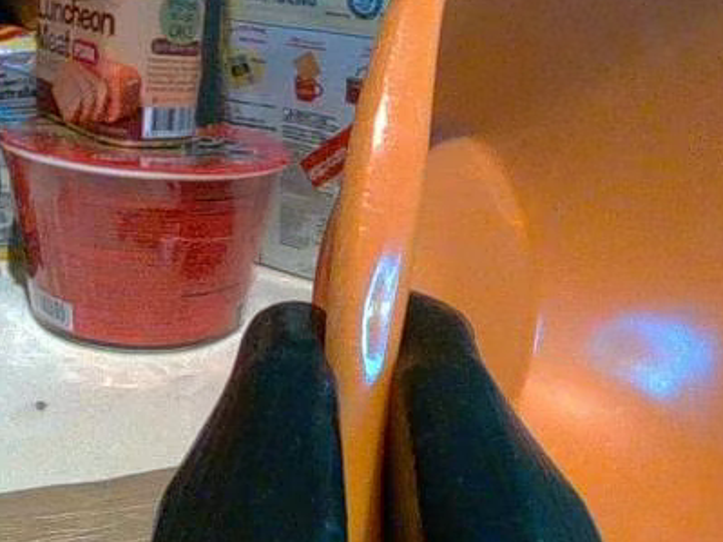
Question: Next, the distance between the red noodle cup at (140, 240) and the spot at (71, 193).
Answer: 1.3 inches

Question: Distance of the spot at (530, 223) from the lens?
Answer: 8.1 inches

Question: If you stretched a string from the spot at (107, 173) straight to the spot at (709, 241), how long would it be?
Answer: 8.1 inches

